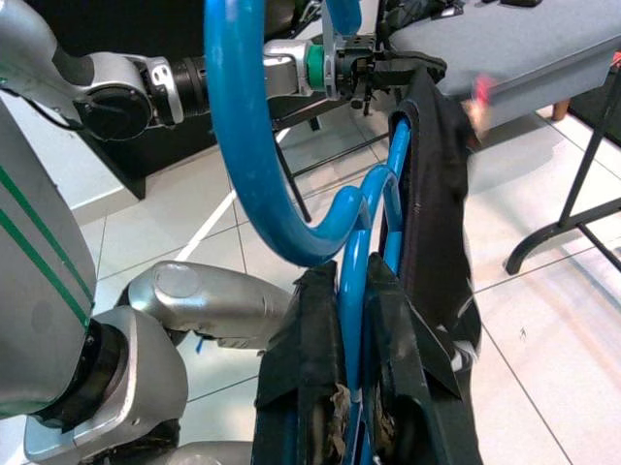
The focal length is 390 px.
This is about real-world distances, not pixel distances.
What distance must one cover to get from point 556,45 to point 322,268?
1.026 meters

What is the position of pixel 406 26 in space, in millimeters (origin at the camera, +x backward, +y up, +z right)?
(-1059, 547, 256)

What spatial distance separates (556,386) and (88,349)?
0.840 m

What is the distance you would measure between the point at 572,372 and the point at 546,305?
14.2cm

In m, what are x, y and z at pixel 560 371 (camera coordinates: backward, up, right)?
(-0.787, -0.291, 0.502)

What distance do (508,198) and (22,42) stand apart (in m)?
1.015

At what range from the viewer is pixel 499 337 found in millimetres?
847

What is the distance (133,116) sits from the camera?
0.382 meters

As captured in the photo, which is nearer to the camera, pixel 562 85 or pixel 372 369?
pixel 372 369

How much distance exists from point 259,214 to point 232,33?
0.087ft

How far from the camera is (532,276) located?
0.894m

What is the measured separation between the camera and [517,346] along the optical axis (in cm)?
83.0

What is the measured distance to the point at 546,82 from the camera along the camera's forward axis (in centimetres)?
91.8

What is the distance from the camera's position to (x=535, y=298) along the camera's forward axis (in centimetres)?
87.1

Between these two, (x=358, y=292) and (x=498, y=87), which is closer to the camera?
(x=358, y=292)

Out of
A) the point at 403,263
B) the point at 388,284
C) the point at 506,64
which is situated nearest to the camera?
the point at 388,284

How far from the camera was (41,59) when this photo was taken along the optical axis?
314 millimetres

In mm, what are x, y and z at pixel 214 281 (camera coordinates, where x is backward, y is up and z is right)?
(-482, -66, -119)

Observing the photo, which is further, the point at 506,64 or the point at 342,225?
the point at 506,64

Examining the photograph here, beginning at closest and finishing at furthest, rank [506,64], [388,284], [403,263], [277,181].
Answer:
1. [277,181]
2. [388,284]
3. [403,263]
4. [506,64]

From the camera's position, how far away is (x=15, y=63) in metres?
0.303

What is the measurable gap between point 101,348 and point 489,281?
838 millimetres

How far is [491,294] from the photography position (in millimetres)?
896
